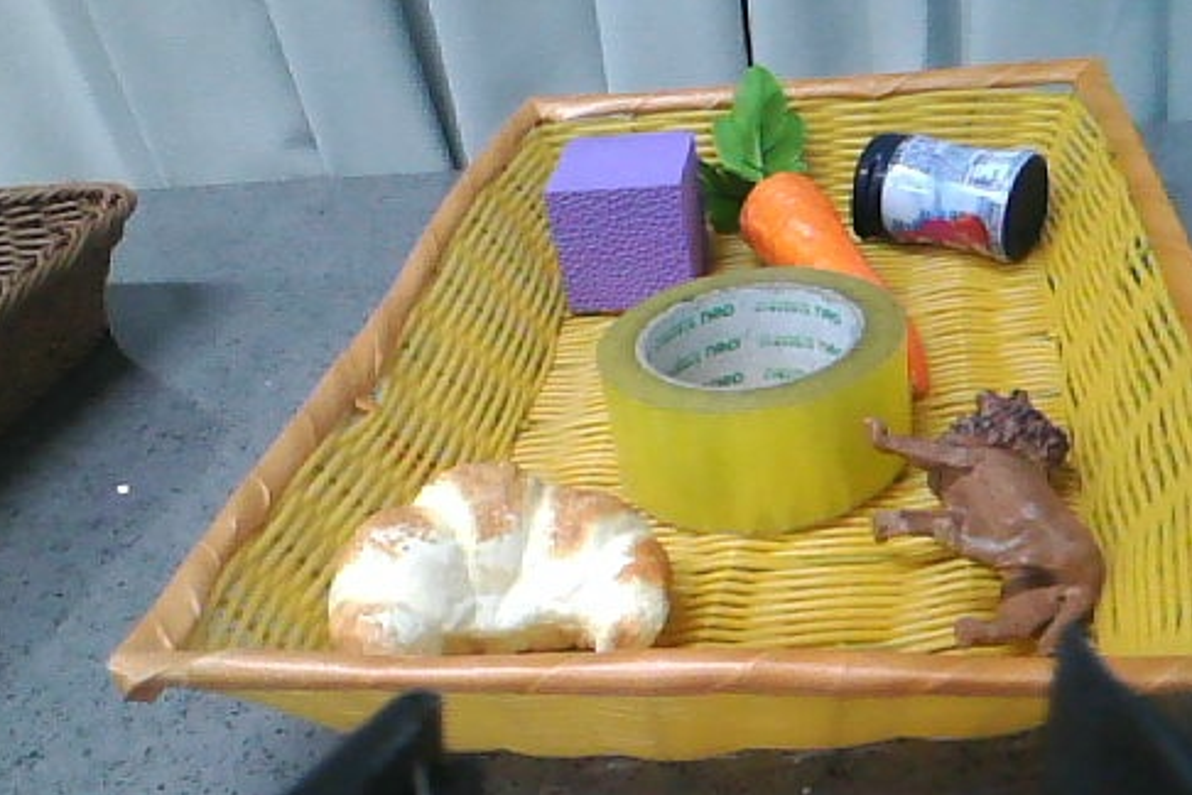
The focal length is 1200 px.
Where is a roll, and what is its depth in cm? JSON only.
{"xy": [776, 344], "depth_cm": 47.5}
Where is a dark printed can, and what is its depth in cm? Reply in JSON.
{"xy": [923, 190], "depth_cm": 53.8}
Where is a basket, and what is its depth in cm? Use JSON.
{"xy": [499, 374], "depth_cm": 49.7}
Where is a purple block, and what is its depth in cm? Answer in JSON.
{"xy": [624, 202], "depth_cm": 51.4}
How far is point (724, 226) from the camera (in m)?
0.59
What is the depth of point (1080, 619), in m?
0.35
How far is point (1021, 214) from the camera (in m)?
0.53
